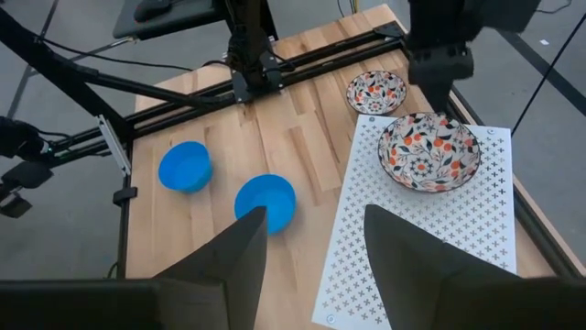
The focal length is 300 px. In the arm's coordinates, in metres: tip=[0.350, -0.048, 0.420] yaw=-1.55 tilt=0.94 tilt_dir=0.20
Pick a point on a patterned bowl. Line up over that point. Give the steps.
Patterned bowl: pixel (428, 145)
Going straight down, the gripper lands at: (354, 308)
Offset right in the picture ≈ 0.123 m
Offset up in the picture ≈ 0.201 m
Picture right, in the arm's axes = (cos(yaw), sin(yaw)) = (cos(-1.55), sin(-1.55)) = (0.021, -1.000)
Picture up, in the arm's axes = (-sin(yaw), cos(yaw)) = (1.000, 0.021)
Move = offset right × picture right + offset up × picture up = 0.123 × (0.021, -1.000) + 0.201 × (1.000, 0.021) = (0.204, -0.119) m
Target = tip + move = (0.350, -0.048) + (0.204, -0.119) = (0.554, -0.167) m
Length of the move = √(0.204² + (-0.119)²) = 0.236 m
Already lined up (within 0.02 m)? 0.236 ≥ 0.02, so no
